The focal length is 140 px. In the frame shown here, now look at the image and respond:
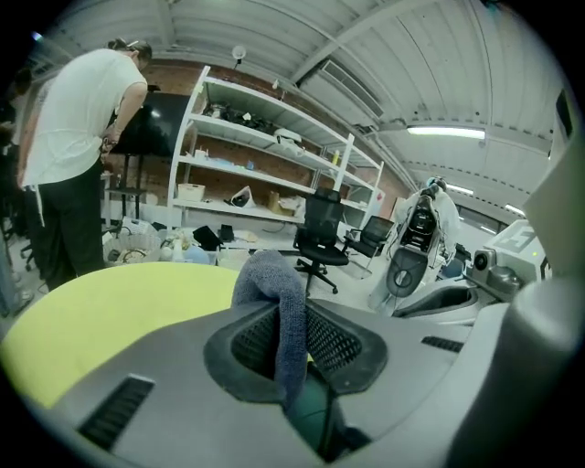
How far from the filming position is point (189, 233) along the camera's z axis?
129.0 centimetres

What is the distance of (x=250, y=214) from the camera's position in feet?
5.339

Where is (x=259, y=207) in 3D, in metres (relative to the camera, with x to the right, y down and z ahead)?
(-0.481, -0.321, 1.921)

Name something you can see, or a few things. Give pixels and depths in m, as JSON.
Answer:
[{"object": "blue-grey cloth", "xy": [270, 273], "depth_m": 0.093}]

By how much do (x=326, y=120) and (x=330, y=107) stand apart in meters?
0.261

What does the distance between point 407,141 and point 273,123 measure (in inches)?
118.04

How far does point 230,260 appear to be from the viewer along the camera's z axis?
56.60 inches

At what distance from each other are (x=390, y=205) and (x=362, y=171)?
2.209 meters

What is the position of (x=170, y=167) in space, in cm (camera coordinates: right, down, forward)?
(-171.4, -88.0, 146.7)

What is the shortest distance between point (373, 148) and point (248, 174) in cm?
325.3

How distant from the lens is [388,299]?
4.336 ft

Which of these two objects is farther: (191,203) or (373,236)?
(373,236)

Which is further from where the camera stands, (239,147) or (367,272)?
(367,272)

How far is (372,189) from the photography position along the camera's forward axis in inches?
98.64

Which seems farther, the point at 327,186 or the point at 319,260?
the point at 327,186

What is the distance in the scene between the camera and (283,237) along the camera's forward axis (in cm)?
239.6

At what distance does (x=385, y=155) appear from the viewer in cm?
297.7

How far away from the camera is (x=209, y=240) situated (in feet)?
4.202
